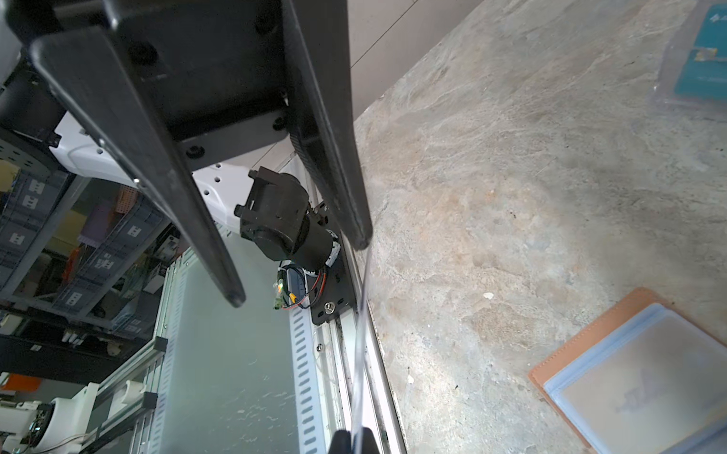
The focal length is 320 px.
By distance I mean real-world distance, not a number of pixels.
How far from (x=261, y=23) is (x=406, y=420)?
31.4 centimetres

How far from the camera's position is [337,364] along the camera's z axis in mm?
375

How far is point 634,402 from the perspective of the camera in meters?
0.21

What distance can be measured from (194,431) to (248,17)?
22.31 inches

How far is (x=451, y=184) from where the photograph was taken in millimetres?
412

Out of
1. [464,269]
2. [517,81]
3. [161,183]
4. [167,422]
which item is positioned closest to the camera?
[161,183]

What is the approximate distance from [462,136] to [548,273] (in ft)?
0.69

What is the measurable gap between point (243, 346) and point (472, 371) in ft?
1.20

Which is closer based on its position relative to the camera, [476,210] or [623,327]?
[623,327]

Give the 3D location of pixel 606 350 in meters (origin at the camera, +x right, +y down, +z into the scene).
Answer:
(0.177, 0.085, 0.236)

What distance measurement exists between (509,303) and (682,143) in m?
0.18

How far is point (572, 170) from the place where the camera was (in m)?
0.33

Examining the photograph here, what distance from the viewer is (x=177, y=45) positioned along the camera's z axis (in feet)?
0.34

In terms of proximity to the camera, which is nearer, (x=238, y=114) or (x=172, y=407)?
(x=238, y=114)

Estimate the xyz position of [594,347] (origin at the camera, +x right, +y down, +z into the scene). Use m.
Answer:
(0.173, 0.086, 0.243)

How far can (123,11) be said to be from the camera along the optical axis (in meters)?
0.09

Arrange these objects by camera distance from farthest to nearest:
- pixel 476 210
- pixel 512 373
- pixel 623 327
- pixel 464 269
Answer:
pixel 476 210 → pixel 464 269 → pixel 512 373 → pixel 623 327

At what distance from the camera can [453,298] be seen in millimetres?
335

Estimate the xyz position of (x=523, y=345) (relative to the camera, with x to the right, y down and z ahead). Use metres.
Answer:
(0.137, 0.097, 0.276)

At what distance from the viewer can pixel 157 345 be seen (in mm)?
649

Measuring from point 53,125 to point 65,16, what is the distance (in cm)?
31.6

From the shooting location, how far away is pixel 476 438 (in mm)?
260
